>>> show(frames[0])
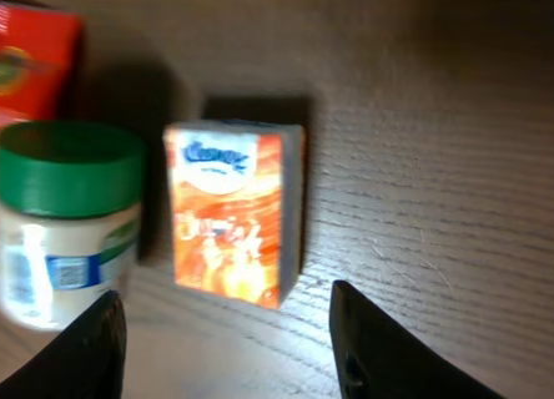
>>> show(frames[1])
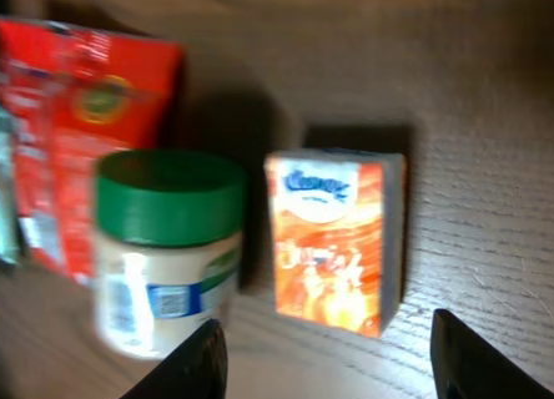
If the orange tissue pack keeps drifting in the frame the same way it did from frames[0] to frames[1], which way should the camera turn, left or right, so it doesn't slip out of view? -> right
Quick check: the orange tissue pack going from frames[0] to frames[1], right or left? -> right
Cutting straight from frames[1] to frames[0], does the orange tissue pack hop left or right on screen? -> left
